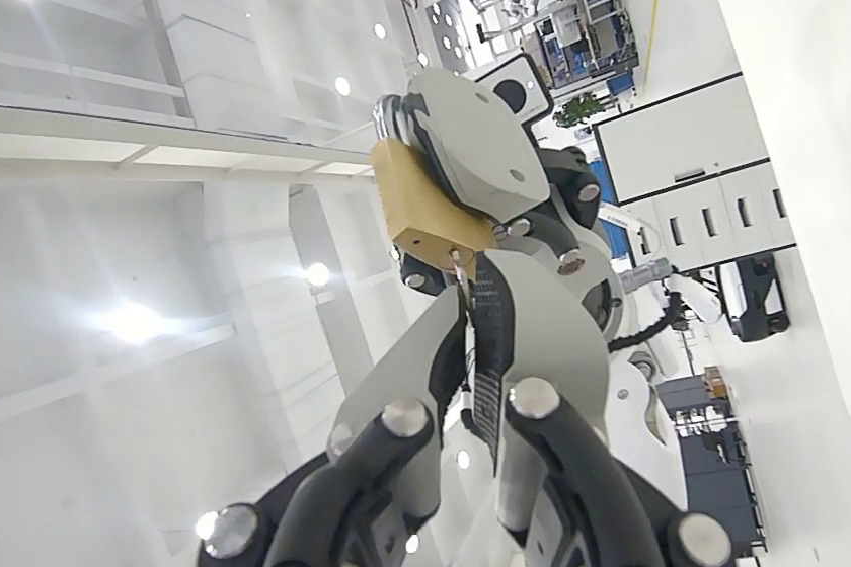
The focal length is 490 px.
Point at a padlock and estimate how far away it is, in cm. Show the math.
Location: (422, 199)
Endpoints: (392, 243), (441, 190)
Size in pixels = √((441 − 392)² + (243 − 190)²) = 72 px
True size ≈ 2.6 cm
Depth = focal length × true size / size in pixels = 490 × 2.6 / 72 = 17.7 cm
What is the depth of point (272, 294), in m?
4.20
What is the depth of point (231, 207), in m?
4.01
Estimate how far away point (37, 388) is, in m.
2.71
